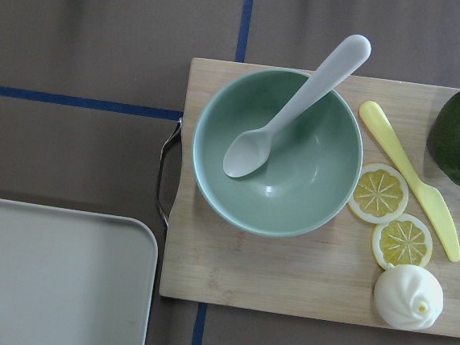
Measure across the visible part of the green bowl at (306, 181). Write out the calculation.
Real size ≈ 13.6 cm
Edge pixels: (204, 108), (349, 198)
Size in the image = √((349 − 204)² + (198 − 108)²) = 171 px
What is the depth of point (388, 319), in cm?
33.7
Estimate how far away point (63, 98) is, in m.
0.395
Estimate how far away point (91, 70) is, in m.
0.396
